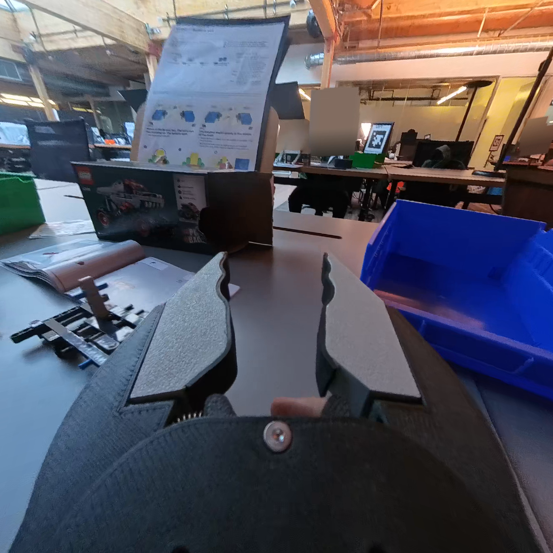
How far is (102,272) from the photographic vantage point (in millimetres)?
347

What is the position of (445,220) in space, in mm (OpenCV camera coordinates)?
(297, -99, 407)

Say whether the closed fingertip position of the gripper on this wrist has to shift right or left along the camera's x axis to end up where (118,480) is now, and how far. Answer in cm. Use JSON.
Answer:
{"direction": "left", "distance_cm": 2.9}

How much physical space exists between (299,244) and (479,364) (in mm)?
351

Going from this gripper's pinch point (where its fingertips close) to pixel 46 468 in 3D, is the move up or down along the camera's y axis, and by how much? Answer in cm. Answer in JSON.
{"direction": "down", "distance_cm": 5.4}

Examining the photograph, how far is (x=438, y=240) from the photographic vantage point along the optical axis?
0.425 meters

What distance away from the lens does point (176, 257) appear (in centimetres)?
42.0

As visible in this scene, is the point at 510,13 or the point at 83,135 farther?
the point at 510,13

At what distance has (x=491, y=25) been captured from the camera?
4499 mm

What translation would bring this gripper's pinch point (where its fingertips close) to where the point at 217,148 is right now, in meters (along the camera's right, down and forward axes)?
(-0.127, -0.264, 0.350)

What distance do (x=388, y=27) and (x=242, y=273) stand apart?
7431 millimetres

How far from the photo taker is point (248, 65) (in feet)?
1.682

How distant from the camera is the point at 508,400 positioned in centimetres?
20.5

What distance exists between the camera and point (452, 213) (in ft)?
1.307

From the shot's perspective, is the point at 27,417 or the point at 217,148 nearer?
the point at 27,417

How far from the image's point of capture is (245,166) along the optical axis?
49.3 cm

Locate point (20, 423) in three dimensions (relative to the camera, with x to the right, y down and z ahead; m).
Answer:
(-0.189, 0.109, 0.171)

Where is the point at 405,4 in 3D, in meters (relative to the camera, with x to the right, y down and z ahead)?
(2.464, -5.194, 4.435)

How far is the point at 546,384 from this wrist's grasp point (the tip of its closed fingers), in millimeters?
246

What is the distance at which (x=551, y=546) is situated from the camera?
0.425 feet

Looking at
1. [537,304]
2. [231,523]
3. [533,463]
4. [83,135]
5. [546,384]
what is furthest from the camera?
[83,135]

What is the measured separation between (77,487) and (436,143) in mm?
2791

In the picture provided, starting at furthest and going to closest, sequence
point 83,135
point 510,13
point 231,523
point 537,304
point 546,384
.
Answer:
point 510,13 > point 83,135 > point 537,304 > point 546,384 > point 231,523

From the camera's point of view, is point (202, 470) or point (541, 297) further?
point (541, 297)

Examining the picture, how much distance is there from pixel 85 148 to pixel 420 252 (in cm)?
185.7

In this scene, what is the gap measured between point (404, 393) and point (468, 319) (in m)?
0.323

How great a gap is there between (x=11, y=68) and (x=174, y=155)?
8.065m
